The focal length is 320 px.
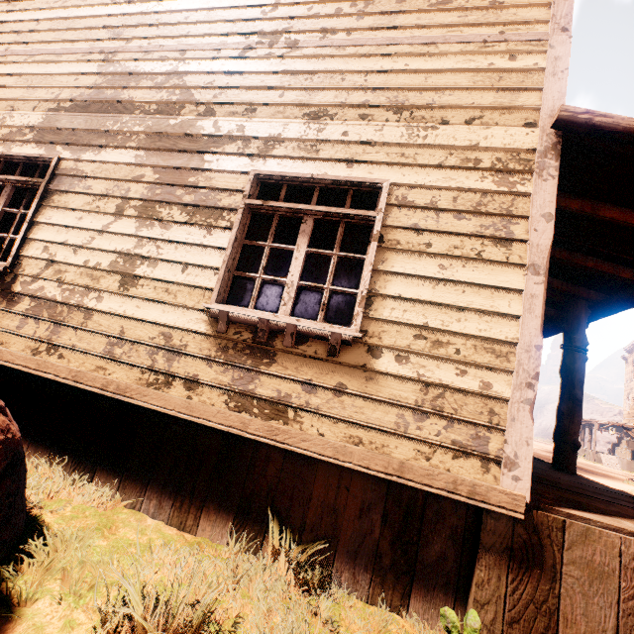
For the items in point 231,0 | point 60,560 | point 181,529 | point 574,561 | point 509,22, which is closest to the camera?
point 60,560

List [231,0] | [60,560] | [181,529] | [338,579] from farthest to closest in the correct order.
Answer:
1. [231,0]
2. [181,529]
3. [338,579]
4. [60,560]

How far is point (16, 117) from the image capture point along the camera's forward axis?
424cm

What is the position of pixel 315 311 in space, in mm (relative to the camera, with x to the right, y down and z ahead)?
(-62, -228, 13273)

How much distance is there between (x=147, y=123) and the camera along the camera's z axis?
147 inches

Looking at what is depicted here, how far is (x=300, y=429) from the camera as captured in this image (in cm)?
257

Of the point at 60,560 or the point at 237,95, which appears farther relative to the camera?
the point at 237,95

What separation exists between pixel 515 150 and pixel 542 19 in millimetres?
1454

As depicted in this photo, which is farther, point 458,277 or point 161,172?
point 161,172

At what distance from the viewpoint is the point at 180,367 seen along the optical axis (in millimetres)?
2908

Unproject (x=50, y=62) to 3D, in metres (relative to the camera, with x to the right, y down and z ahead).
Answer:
(-3.72, -3.54, 4.41)

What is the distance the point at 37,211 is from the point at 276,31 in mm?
3516

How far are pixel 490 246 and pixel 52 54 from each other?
20.5 ft

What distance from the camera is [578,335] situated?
16.1 ft

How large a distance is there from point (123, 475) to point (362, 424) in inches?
88.3

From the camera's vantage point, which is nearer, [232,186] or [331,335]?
[331,335]

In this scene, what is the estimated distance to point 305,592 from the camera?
6.97ft

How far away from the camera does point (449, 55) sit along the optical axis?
3148 millimetres

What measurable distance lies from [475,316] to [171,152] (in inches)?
141

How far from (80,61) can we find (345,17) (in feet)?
11.7

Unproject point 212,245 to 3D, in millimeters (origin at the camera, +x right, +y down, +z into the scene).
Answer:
(-1037, -713, 3146)

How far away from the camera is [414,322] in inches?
102

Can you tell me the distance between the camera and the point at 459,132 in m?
2.91
